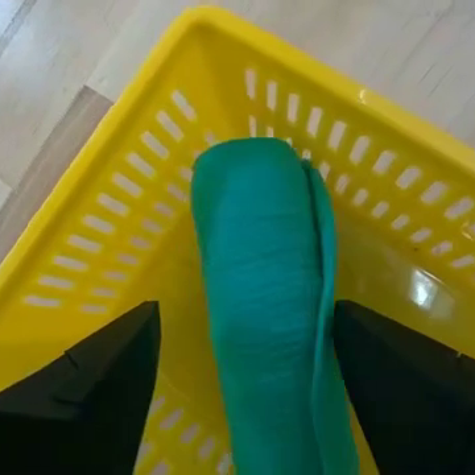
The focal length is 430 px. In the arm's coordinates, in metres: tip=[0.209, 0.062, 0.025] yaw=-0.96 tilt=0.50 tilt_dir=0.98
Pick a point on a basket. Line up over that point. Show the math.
Basket: at (50, 290)
Spot straight below the gripper: (250, 316)
Gap right in the picture ≈ -0.060 m
Gap up in the picture ≈ 0.007 m
Picture right, in the arm's axes = (cos(yaw), sin(yaw)) = (cos(-0.96), sin(-0.96)) = (0.574, -0.819)
Picture up, in the arm's axes = (-sin(yaw), cos(yaw)) = (0.819, 0.574)
Move = gap right · picture right + gap up · picture up = -0.060 · (0.574, -0.819) + 0.007 · (0.819, 0.574) = (-0.029, 0.053) m
New position = tip + move = (0.209, 0.062) + (-0.029, 0.053) = (0.180, 0.115) m
Distance to move = √((-0.029)² + 0.053²) = 0.060 m
Lined up before moving (within 0.02 m)? 0.060 ≥ 0.02, so no
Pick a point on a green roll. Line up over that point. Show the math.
Green roll: at (253, 251)
Spot straight below the gripper: (250, 316)
Gap right in the picture ≈ 0.001 m
Gap up in the picture ≈ 0.016 m
Picture right, in the arm's axes = (cos(yaw), sin(yaw)) = (cos(-0.96), sin(-0.96)) = (0.574, -0.819)
Picture up, in the arm's axes = (-sin(yaw), cos(yaw)) = (0.819, 0.574)
Move = gap right · picture right + gap up · picture up = 0.001 · (0.574, -0.819) + 0.016 · (0.819, 0.574) = (0.014, 0.008) m
New position = tip + move = (0.209, 0.062) + (0.014, 0.008) = (0.223, 0.070) m
Distance to move = √(0.014² + 0.008²) = 0.016 m
Lined up before moving (within 0.02 m)? 0.016 < 0.02, so yes
